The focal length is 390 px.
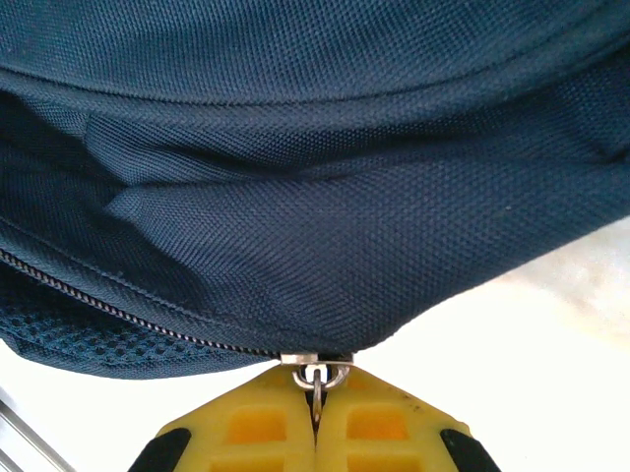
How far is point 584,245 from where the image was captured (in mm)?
147

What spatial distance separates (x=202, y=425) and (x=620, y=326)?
0.160 metres

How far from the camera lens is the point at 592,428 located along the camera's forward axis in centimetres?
15.3

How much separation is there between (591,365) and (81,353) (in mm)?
183

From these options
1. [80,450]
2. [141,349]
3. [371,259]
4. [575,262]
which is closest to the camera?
[371,259]

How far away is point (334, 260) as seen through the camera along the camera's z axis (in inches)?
3.11

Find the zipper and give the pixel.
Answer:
(148, 317)

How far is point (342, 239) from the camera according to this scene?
7.8 centimetres

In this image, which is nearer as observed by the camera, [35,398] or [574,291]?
[574,291]

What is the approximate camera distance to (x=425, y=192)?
0.076 m

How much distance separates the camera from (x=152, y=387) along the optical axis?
20.4cm

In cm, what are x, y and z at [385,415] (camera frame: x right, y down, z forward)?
(1.3, 3.2, 7.0)

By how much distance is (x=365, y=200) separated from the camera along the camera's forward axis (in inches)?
3.08

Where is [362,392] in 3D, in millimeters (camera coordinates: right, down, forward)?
(9, 30, 76)

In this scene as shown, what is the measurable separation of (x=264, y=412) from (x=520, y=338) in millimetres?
127

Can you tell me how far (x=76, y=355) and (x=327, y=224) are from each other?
3.58 inches

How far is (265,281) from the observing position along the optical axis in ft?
0.278
